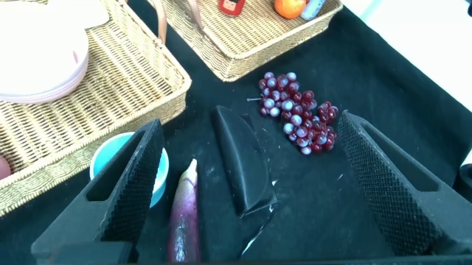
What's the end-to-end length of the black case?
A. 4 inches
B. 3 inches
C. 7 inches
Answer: C. 7 inches
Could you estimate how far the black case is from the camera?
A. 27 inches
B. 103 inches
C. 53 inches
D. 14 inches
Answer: D. 14 inches
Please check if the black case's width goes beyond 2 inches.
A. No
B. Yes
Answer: B. Yes
